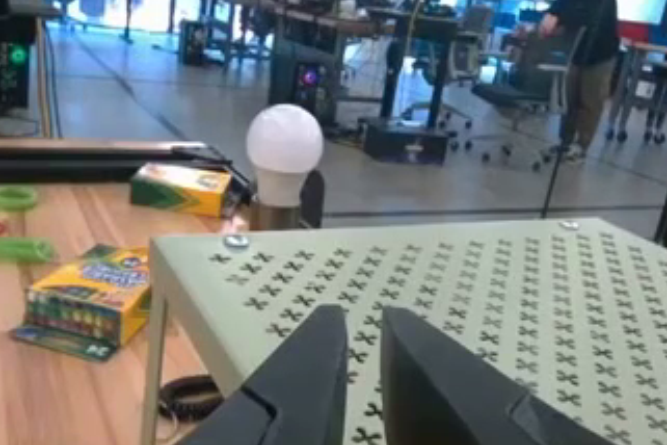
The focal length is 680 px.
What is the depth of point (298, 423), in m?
0.067
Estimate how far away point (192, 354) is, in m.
0.450
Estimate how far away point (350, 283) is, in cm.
22.6
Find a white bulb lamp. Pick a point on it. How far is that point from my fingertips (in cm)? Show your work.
Where the fingertips would meet: at (374, 332), depth ≈ 10.9 cm
White bulb lamp: at (285, 140), depth ≈ 50.1 cm
Forward = object depth - fingertip depth = 50.1 - 10.9 = 39.2 cm
Right of the fingertips ≈ -2.8 cm
Down from the fingertips ≈ -7.5 cm
Distance = sqrt(forward^2 + right^2 + down^2) = sqrt(39.2^2 + (-2.8)^2 + (-7.5)^2) = 40.0 cm
